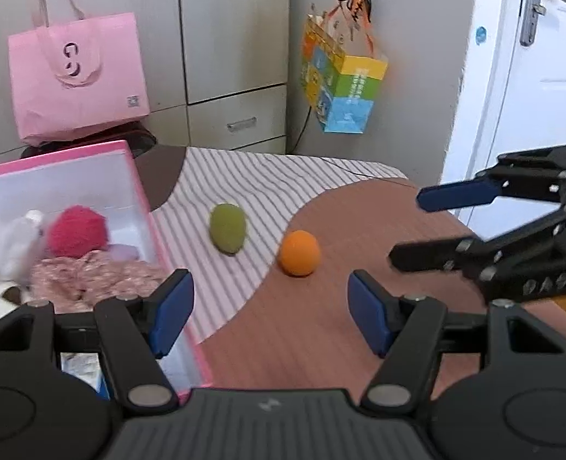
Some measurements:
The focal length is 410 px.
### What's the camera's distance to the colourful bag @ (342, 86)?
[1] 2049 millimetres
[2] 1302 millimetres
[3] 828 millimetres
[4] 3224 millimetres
3

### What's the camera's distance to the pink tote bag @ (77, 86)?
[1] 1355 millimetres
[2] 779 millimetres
2

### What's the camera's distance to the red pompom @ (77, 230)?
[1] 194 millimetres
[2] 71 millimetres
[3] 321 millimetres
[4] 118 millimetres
3

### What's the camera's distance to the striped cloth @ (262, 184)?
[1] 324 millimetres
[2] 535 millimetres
2

